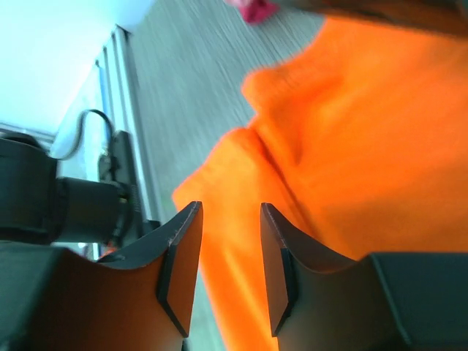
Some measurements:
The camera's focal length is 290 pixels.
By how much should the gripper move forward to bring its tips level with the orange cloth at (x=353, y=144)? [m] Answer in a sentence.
The gripper's remaining advance to be level with the orange cloth at (x=353, y=144) is 0.026 m.
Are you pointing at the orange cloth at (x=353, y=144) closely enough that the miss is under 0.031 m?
No
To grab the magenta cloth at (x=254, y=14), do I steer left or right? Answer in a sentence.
Relative to the end effector, the magenta cloth at (x=254, y=14) falls on the right.
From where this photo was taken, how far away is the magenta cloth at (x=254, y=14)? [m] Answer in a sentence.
The image puts the magenta cloth at (x=254, y=14) at a depth of 0.217 m.
